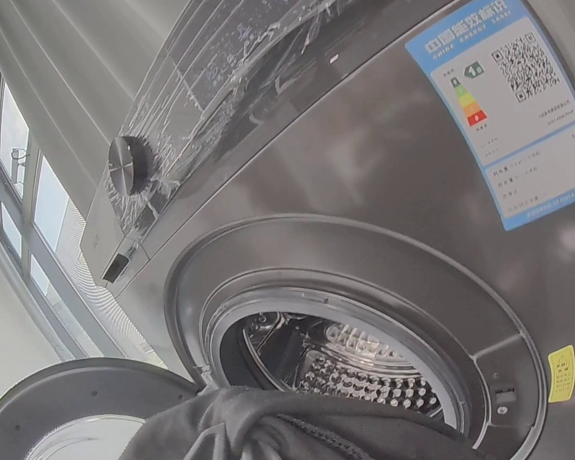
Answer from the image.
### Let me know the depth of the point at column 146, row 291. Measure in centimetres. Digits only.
34

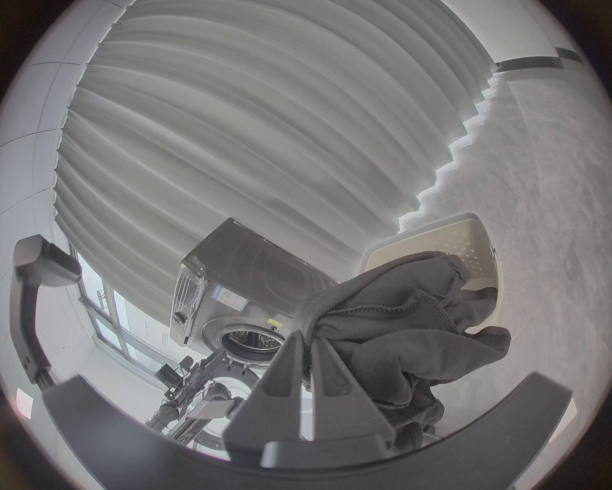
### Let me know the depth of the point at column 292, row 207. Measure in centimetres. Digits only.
78

